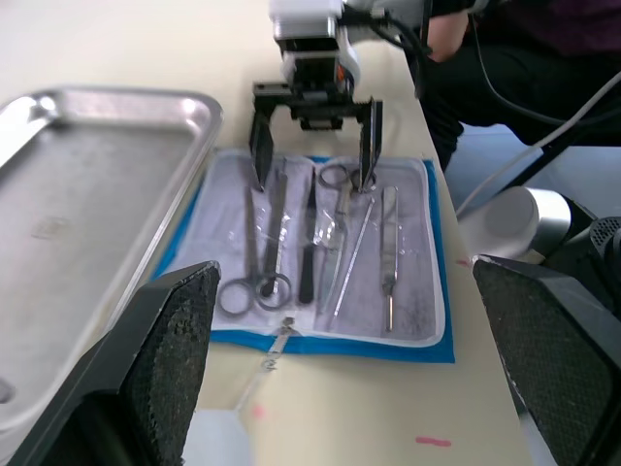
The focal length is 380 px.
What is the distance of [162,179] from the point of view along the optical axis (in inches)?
12.13

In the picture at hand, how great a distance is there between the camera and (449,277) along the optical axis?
0.238 metres

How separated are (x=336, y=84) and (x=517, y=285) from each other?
0.239m

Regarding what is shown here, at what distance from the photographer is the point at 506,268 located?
8.7 cm

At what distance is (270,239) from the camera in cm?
26.0

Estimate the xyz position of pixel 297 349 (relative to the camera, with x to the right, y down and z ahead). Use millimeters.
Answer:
(-8, 64, 211)

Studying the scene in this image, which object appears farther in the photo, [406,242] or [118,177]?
[118,177]

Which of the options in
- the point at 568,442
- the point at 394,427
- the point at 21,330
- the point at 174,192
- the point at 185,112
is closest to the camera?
the point at 568,442

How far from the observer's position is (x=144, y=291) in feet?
0.242

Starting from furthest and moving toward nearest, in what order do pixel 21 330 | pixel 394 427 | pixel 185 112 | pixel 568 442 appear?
1. pixel 185 112
2. pixel 21 330
3. pixel 394 427
4. pixel 568 442

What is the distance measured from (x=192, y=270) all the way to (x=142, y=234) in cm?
20.2

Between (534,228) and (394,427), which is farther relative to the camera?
(534,228)

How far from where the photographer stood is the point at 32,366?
0.697 feet

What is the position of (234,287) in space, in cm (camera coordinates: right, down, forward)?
(-4.7, 3.4, 23.6)

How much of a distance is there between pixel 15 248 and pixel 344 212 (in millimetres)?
240

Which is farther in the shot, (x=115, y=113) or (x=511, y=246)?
(x=511, y=246)

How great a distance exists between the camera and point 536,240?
0.405 meters

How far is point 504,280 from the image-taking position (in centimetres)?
8.8

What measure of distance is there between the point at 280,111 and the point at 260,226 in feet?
0.471

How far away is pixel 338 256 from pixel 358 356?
0.217ft

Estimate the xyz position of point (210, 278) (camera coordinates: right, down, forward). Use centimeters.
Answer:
(-2.5, 1.1, 9.3)

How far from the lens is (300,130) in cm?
34.0

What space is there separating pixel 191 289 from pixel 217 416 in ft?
0.457
